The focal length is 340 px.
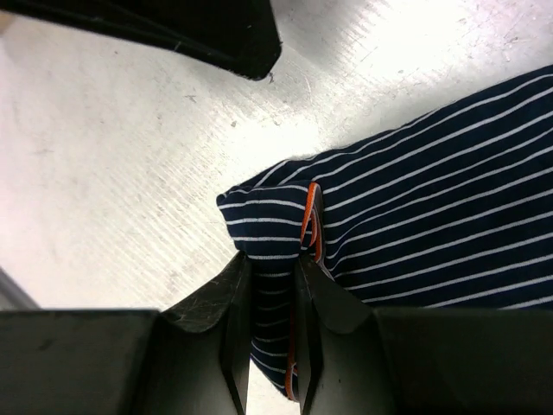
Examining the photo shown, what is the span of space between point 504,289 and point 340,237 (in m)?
0.059

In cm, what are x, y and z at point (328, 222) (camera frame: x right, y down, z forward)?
(2.1, 0.6, 13.4)

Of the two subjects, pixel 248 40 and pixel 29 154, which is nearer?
pixel 248 40

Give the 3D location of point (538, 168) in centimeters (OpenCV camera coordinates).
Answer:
(8.7, -1.3, 11.1)

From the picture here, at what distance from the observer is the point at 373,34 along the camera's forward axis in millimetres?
126

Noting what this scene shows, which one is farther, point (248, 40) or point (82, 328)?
point (248, 40)

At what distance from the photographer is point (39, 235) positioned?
221 mm

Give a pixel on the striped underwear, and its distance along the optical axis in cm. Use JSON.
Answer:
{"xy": [415, 173], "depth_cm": 12.2}

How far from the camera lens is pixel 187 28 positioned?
85mm

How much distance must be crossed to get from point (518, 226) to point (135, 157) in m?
0.171

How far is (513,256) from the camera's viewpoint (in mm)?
114

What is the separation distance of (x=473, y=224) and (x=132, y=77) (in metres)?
0.163

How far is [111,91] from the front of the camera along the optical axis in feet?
0.567

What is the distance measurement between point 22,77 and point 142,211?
0.104m

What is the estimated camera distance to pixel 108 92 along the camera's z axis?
174 millimetres

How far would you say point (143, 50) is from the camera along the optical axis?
16.1 centimetres

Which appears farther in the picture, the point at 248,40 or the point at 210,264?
the point at 210,264

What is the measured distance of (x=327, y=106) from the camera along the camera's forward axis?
0.139 meters
